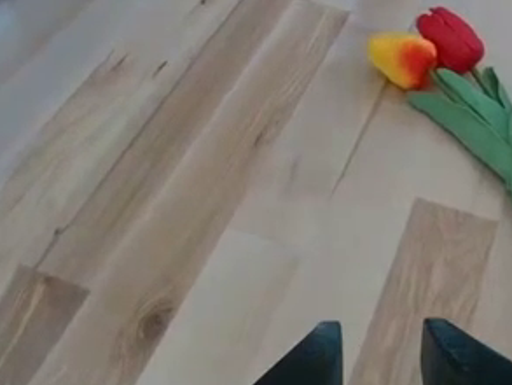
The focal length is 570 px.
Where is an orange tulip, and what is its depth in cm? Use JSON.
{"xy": [404, 55], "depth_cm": 34.2}
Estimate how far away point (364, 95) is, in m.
0.36
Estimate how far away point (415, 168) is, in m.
0.32
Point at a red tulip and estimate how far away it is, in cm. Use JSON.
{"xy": [442, 25], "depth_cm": 34.9}
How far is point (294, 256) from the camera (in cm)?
28.8
